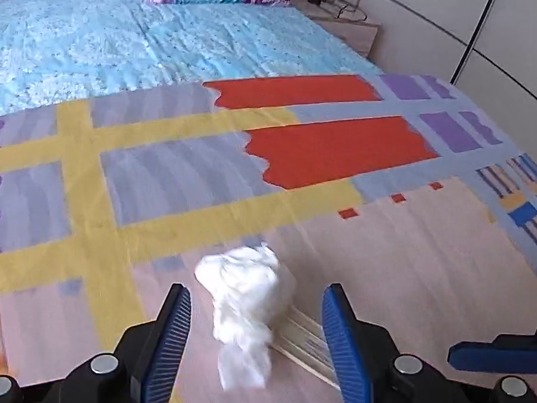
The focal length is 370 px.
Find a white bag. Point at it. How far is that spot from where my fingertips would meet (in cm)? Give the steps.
Where the fingertips would meet: pixel (256, 300), depth ≈ 13.1 cm
White bag: pixel (249, 284), depth ≈ 14.7 cm
Forward = object depth - fingertip depth = 14.7 - 13.1 = 1.6 cm
Right of the fingertips ≈ -0.3 cm
Down from the fingertips ≈ -0.2 cm
Straight-line distance = √(forward² + right² + down²) = √(1.6² + (-0.3)² + (-0.2)²) = 1.6 cm
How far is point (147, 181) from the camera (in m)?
0.215
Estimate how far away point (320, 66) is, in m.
1.057
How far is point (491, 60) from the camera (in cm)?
143.0
